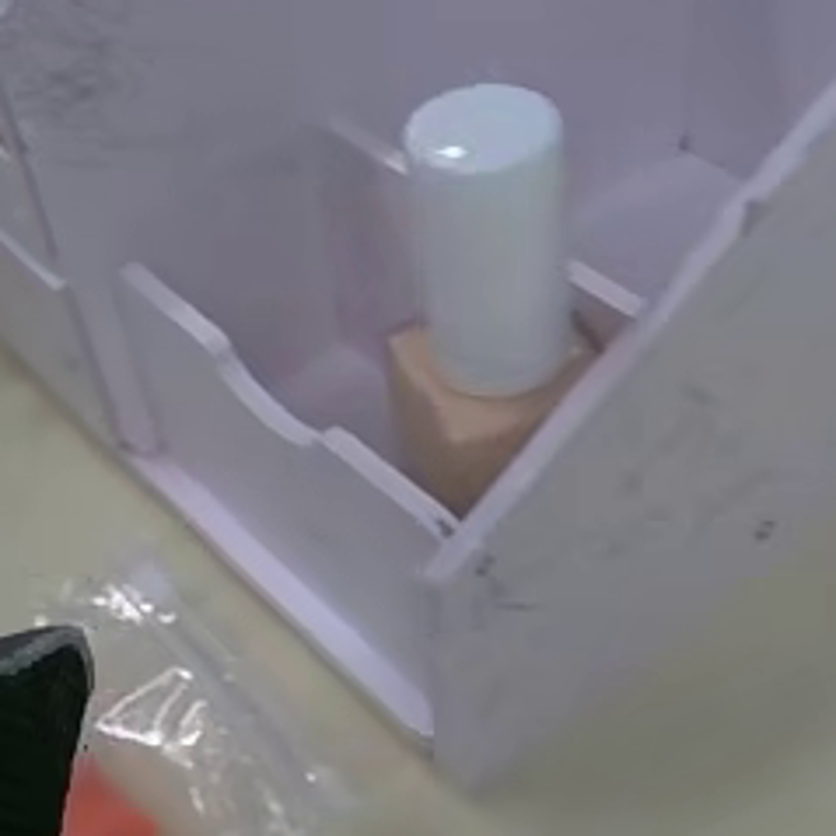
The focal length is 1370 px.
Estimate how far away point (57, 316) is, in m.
0.292
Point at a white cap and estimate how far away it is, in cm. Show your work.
Location: (484, 148)
Edges: (478, 85), (504, 392)
Apparent size = √((504 − 478)² + (392 − 85)²) = 308 px
Real size ≈ 4.7 cm
Depth = focal length × real size ÷ apparent size = 1370 × 4.7 ÷ 308 = 20.9 cm
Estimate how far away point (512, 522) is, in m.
0.217
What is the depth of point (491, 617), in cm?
23.0
